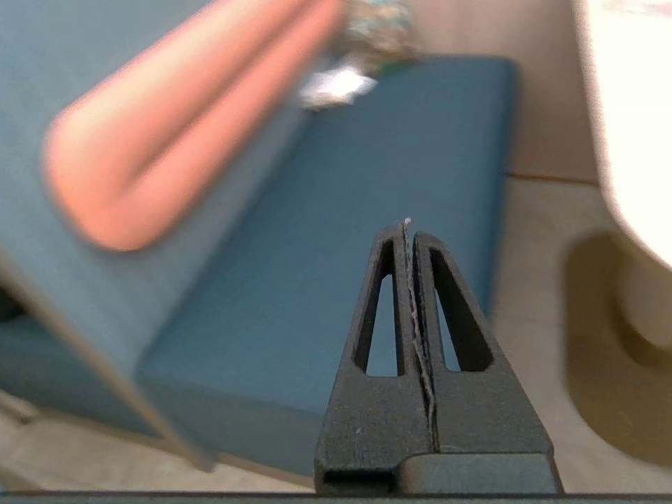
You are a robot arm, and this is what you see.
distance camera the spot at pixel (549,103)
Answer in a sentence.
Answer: It's 143.7 centimeters away.
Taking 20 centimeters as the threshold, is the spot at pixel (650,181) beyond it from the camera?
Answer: yes
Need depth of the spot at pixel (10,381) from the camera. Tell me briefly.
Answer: Depth: 100.3 centimeters.
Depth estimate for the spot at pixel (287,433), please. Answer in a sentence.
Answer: It's about 68.4 centimeters away.
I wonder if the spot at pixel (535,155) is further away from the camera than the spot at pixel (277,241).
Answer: yes
